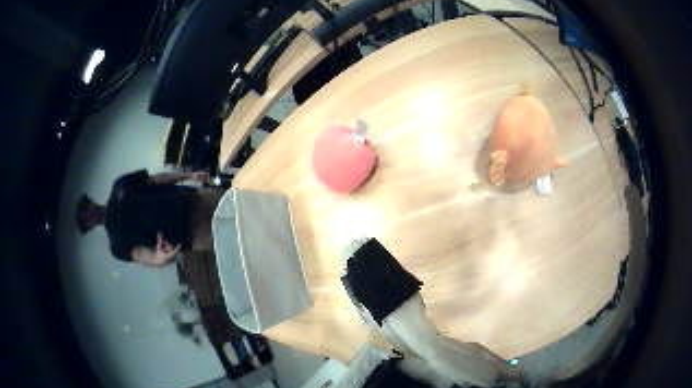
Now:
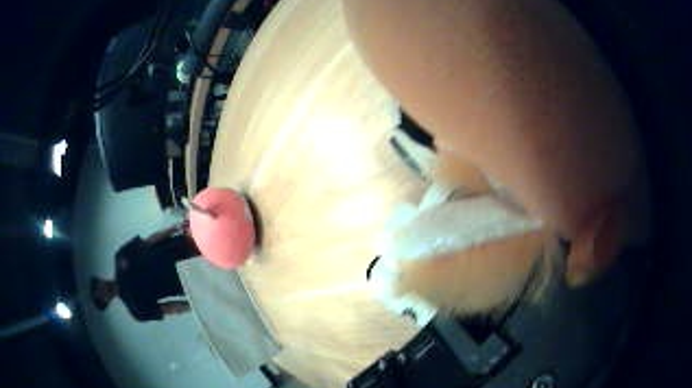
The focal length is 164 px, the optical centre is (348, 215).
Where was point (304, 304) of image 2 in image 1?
[403, 226]
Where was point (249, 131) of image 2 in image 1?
[384, 107]
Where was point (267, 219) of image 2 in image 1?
[384, 165]
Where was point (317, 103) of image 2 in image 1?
[455, 115]
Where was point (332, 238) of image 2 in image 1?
[452, 174]
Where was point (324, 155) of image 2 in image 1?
[455, 137]
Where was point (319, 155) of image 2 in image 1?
[452, 136]
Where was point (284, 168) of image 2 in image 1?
[423, 136]
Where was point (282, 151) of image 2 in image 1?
[423, 127]
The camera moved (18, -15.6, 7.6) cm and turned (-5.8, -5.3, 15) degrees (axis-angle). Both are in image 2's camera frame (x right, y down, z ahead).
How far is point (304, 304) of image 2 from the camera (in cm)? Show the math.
In image 1: (403, 226)
Lens distortion: too large to triangulate
Estimated depth: about 19.7 cm
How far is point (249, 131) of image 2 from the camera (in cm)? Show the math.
In image 1: (384, 107)
Lens distortion: too large to triangulate
Estimated depth: about 20.0 cm
